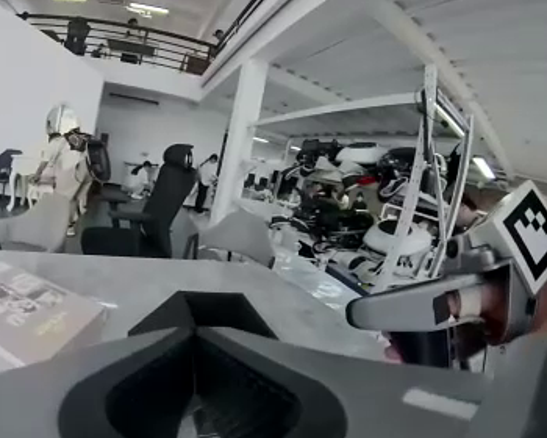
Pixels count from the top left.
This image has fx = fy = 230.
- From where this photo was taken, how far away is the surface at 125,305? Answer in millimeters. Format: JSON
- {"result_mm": 403}
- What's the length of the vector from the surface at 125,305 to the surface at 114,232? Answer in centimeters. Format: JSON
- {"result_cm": 131.3}
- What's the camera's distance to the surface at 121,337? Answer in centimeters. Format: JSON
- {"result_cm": 32.0}
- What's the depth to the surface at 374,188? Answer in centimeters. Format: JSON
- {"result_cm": 121.8}
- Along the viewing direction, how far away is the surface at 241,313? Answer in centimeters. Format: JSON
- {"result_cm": 41.7}
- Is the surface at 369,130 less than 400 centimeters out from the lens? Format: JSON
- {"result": true}
